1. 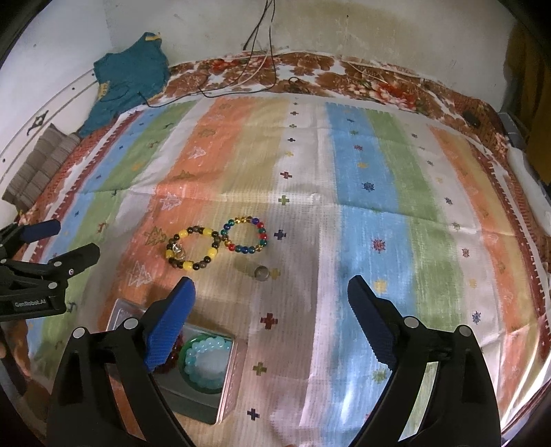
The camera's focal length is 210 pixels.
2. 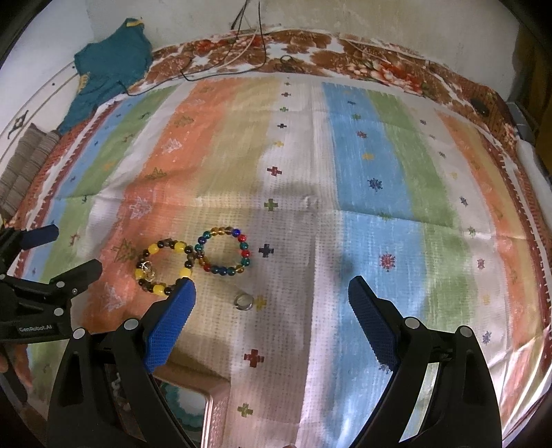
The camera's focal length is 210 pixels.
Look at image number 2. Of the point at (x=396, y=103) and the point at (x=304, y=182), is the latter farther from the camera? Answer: no
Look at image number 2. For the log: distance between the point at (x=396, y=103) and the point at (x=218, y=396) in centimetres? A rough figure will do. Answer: Just about 62 centimeters.
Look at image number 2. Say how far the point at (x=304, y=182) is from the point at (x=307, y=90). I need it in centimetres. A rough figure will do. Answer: Close to 28 centimeters.
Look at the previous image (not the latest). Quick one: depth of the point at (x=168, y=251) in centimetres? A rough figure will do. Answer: Close to 27 centimeters.
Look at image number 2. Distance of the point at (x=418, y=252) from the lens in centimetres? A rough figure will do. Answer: That's 22 centimeters.
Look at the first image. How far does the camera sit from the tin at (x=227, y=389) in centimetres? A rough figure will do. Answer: Around 14 centimeters.
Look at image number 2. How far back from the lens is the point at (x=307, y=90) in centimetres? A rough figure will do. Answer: Somewhere near 40 centimeters.
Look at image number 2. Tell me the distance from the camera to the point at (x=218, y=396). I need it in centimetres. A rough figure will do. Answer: I'd say 13 centimeters.
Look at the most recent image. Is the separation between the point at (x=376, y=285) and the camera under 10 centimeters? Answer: no
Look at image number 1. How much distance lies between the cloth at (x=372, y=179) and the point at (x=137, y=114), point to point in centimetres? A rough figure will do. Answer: Around 75 centimeters, point to point.
